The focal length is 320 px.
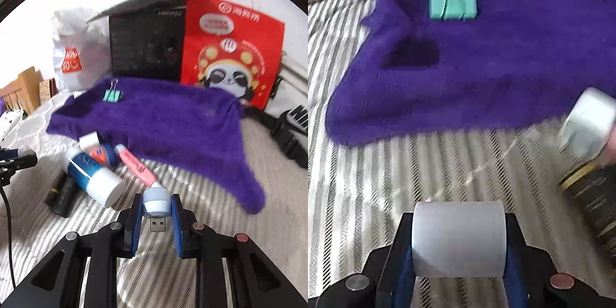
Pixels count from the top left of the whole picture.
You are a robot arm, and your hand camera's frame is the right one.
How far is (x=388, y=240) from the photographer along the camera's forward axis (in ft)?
0.482

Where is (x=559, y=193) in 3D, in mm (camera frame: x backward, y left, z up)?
(-168, -54, -22)

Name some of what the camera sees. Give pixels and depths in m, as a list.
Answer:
- white cylinder [458, 240]: 0.099 m

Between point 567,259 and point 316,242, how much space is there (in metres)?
0.125

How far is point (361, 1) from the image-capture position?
0.301 metres

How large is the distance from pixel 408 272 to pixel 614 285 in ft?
0.349

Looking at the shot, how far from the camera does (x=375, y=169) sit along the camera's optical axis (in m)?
0.172

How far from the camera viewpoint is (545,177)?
6.84 inches

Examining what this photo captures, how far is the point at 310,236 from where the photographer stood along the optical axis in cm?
14.3

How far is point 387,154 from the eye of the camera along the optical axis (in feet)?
0.586

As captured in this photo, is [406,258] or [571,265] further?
[571,265]

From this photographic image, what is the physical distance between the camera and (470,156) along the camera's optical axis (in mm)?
180

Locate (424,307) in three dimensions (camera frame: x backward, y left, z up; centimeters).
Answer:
(-12.8, 1.6, -6.8)

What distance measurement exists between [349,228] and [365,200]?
18mm

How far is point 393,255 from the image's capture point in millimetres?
92

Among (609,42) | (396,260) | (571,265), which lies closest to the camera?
(396,260)

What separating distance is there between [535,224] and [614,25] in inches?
10.00

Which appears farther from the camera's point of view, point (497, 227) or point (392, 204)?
point (392, 204)
